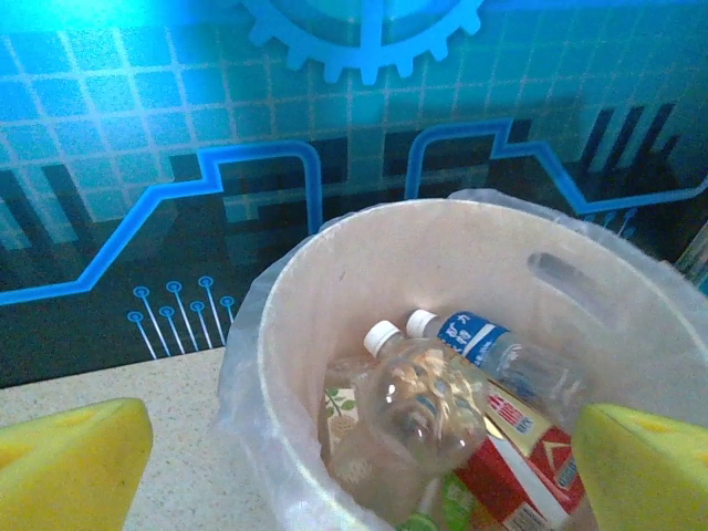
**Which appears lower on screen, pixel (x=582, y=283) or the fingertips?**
the fingertips

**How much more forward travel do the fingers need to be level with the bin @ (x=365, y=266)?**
10.1 in

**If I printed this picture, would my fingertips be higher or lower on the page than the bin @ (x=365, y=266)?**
lower

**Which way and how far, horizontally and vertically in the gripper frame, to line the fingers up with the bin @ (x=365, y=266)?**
right 0.1 in; down 3.7 in

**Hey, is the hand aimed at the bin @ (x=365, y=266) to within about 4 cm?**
nope

